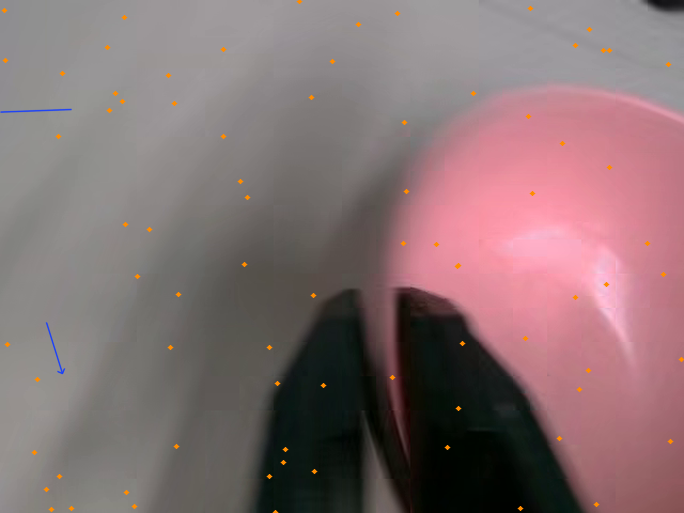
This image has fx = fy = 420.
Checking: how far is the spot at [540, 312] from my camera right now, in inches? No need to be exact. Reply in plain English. 5 in.
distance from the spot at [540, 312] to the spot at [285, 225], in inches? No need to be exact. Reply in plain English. 4 in or so.
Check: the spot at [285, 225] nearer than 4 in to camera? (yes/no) No.
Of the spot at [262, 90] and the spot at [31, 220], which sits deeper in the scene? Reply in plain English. Looks like the spot at [262, 90].
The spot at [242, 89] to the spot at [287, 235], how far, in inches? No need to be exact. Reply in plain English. My estimate is 3 in.
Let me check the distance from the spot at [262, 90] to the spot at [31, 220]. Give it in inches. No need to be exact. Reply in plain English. Approximately 4 in.
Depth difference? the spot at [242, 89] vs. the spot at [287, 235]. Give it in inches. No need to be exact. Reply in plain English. Around 1 in, I think.
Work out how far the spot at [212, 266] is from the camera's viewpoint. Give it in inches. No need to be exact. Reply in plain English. The depth is 5 in.
